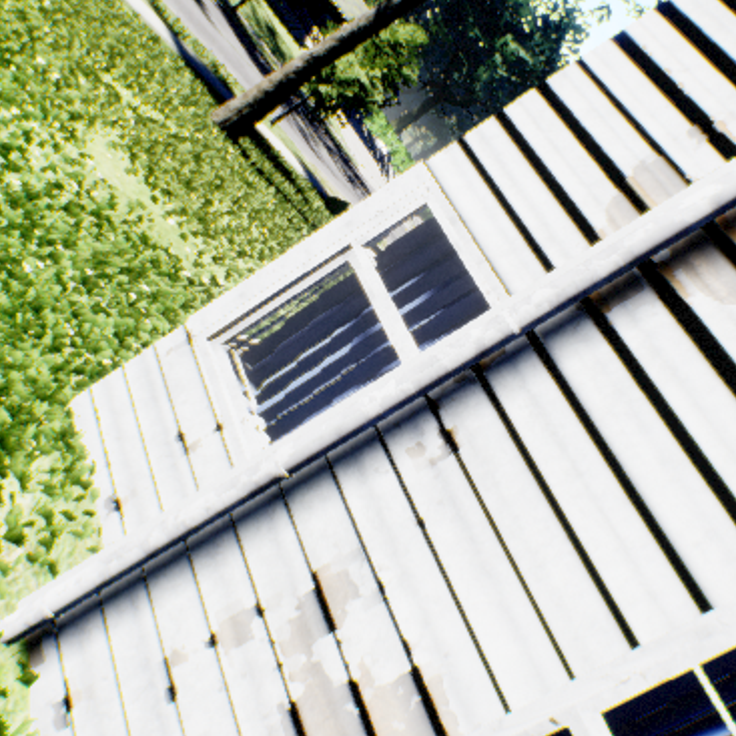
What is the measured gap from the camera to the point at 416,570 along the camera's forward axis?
7.69 feet

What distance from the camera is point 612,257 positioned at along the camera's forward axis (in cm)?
215

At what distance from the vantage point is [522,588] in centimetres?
219

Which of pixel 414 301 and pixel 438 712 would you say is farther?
pixel 414 301

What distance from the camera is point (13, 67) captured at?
6.32 m

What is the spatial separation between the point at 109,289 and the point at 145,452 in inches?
78.1

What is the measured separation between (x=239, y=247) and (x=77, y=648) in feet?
23.5

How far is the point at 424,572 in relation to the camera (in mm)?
2332

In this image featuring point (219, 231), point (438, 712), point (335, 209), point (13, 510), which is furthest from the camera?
point (335, 209)

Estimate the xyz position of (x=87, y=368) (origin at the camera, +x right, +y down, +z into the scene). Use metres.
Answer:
(-1.80, -0.03, 4.22)

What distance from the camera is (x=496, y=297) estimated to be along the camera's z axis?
2.99 m

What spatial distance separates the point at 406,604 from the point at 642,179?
2.08 metres

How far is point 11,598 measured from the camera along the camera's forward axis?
9.78ft

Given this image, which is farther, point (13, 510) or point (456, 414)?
point (13, 510)

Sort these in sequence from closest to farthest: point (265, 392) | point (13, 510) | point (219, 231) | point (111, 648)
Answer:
point (111, 648)
point (13, 510)
point (265, 392)
point (219, 231)

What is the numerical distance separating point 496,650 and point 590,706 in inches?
12.2

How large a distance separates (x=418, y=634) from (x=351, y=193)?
107 ft

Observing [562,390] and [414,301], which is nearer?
[562,390]

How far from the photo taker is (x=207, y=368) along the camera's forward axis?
3.57 meters

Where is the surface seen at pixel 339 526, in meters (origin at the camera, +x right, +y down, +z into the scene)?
(-0.10, 0.57, 2.49)

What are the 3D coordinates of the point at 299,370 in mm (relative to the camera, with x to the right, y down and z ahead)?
(-383, -10, 3684)

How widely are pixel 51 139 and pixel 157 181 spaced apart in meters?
1.91

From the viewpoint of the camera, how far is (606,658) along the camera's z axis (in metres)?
2.05
